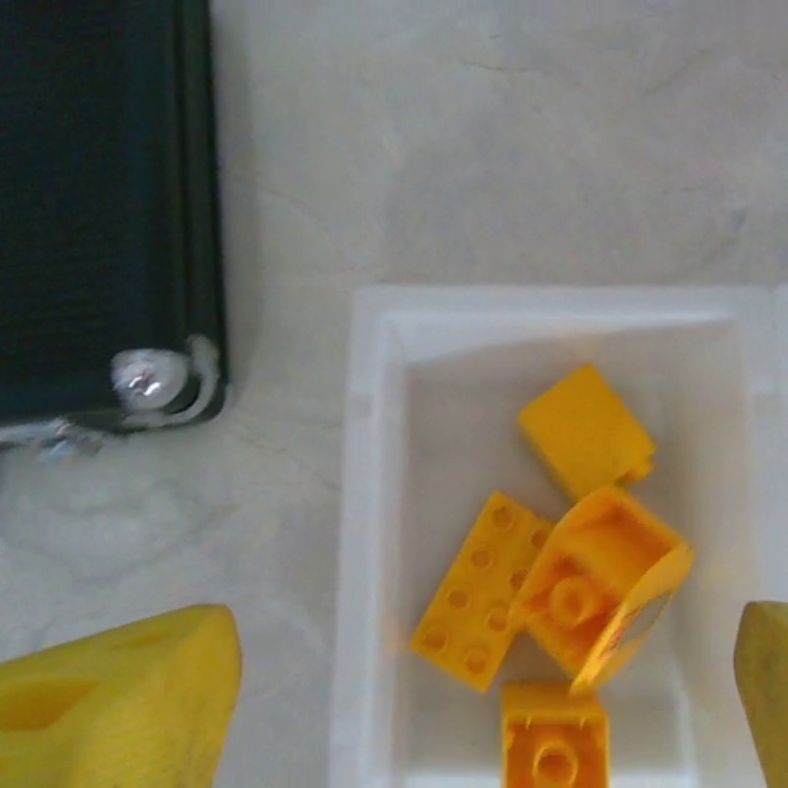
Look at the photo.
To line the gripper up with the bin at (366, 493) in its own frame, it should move 3.1cm left and 2.7cm down.
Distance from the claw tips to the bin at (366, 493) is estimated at 8.7cm.
